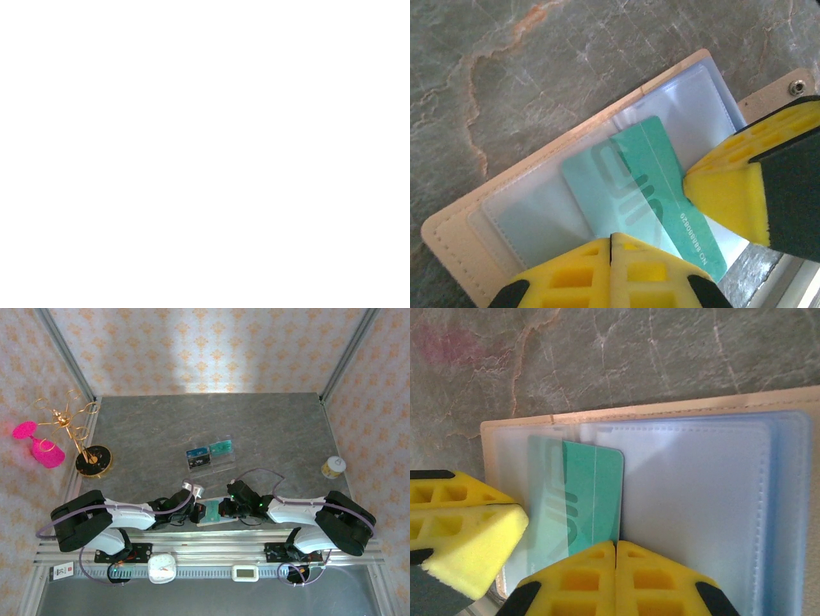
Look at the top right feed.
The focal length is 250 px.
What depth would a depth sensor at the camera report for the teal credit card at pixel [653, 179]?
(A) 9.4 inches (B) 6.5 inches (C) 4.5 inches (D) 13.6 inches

C

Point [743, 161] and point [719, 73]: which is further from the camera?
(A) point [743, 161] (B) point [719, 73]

B

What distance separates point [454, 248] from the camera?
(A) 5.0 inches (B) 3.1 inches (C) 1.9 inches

B

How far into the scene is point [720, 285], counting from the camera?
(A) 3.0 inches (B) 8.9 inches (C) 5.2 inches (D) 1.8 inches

C

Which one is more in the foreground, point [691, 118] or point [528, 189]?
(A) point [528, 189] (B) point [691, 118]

A

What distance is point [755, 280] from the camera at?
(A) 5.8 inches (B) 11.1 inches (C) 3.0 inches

A

